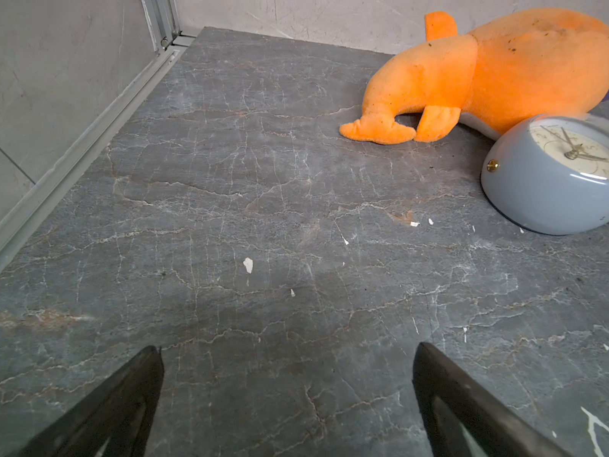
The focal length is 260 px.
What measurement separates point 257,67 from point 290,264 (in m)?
0.252

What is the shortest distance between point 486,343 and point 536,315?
0.045 meters

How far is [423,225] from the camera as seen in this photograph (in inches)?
8.12

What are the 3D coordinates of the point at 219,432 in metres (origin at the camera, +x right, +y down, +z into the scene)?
(-0.041, 0.091, 0.122)

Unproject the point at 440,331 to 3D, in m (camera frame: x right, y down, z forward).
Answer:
(0.082, 0.058, 0.165)

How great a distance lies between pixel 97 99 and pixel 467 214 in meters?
0.413

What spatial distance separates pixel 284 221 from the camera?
192 millimetres

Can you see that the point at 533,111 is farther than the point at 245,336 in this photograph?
Yes

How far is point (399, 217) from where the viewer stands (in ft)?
0.683

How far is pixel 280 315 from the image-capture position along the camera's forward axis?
0.511 ft

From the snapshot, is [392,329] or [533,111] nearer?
[392,329]

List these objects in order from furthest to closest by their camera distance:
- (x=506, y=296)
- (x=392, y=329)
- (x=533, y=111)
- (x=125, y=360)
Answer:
1. (x=533, y=111)
2. (x=506, y=296)
3. (x=392, y=329)
4. (x=125, y=360)

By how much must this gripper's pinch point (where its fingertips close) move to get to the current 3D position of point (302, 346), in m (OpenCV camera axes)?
(0.005, 0.016, 0.051)

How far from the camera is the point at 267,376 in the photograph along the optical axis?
0.138 meters

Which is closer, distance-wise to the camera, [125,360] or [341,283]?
[125,360]

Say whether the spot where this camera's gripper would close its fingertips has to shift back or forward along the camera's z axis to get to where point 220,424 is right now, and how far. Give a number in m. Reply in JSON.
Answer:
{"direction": "forward", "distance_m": 0.027}

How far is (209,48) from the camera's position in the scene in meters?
0.323

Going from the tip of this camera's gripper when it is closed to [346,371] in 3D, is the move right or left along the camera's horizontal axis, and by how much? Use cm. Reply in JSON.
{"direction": "right", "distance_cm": 2.9}

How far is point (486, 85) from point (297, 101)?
0.173 metres

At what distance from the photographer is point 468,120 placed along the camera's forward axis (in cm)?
25.8

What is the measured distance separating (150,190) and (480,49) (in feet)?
0.979

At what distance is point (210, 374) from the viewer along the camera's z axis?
0.440 ft

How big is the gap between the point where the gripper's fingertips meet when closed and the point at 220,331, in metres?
0.065

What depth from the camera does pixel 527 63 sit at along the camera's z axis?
0.214 metres

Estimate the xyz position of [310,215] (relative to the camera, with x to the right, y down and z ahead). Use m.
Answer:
(0.004, -0.009, 0.198)

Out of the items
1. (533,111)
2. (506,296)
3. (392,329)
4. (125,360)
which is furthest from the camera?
(533,111)

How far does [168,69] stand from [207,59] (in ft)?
0.161
